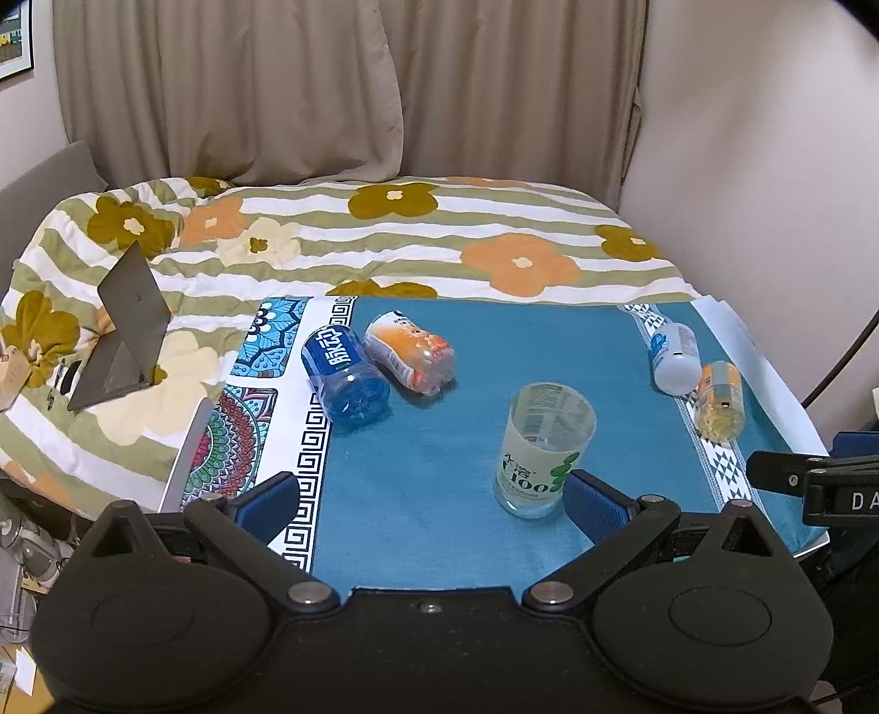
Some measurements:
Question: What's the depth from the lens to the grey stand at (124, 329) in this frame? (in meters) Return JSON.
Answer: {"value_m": 0.567}

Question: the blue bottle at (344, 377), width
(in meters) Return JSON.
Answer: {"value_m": 0.059}

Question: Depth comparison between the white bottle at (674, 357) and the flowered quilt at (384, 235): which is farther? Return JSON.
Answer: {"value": "flowered quilt"}

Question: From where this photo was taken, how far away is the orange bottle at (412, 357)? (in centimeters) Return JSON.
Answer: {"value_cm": 38.7}

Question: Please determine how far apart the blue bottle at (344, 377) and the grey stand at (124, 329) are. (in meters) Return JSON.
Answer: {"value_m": 0.514}

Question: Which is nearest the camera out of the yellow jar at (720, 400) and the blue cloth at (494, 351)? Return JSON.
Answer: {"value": "yellow jar"}

